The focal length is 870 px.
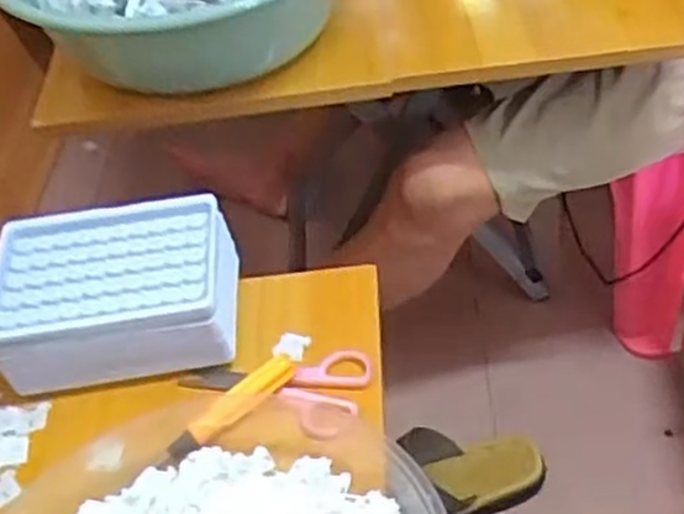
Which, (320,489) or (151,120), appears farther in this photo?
(151,120)

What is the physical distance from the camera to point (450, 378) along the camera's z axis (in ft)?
3.644

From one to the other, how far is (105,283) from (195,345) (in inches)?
2.53

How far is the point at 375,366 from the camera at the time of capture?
0.537 metres

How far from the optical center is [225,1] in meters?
0.706

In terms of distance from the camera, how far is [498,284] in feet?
3.926

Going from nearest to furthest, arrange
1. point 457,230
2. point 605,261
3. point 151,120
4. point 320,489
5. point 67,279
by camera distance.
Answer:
point 320,489
point 67,279
point 151,120
point 457,230
point 605,261

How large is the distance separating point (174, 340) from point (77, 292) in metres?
0.065

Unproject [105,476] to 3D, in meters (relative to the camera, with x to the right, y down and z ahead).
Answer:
(-0.129, 0.123, 0.511)

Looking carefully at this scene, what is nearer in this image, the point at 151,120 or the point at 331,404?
the point at 331,404

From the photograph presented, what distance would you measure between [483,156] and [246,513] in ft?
1.604

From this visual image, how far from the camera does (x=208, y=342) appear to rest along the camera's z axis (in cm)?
53.5

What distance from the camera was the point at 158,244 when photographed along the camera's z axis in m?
0.564

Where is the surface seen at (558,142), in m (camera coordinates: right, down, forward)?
(0.216, -0.114, 0.855)

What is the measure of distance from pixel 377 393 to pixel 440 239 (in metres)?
0.400

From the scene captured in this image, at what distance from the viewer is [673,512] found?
3.066 feet

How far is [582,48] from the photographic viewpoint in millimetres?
947

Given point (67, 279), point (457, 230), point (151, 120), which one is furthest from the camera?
point (457, 230)

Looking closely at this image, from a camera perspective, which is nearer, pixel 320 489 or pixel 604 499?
pixel 320 489

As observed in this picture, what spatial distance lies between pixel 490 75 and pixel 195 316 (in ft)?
1.269

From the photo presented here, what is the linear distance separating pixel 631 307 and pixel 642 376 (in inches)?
3.72

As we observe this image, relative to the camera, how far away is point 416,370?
45.78 inches

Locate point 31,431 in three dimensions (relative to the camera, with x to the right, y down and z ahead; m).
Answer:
(-0.177, 0.103, 0.543)
